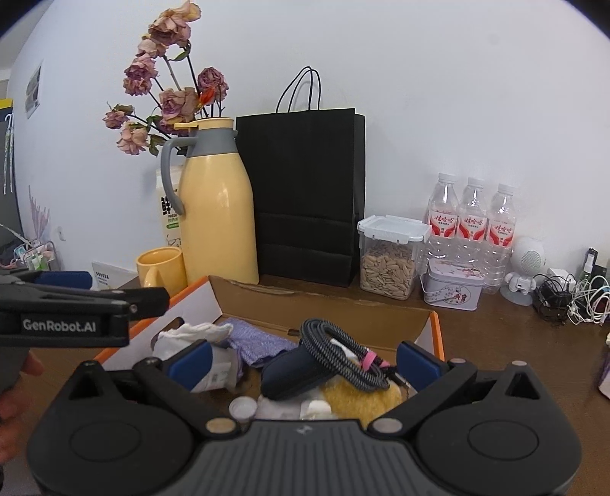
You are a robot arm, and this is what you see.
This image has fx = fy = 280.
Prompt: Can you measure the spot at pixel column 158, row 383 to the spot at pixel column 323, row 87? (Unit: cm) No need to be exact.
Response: About 62 cm.

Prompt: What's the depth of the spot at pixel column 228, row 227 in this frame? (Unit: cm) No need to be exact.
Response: The depth is 45 cm.

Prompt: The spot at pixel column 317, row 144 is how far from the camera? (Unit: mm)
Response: Roughly 459 mm.

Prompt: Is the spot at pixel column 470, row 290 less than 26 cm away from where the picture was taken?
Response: No

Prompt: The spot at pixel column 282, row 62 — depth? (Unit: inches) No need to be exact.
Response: Approximately 20 in.

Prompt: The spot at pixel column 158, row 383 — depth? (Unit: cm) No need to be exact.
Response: Depth: 7 cm.

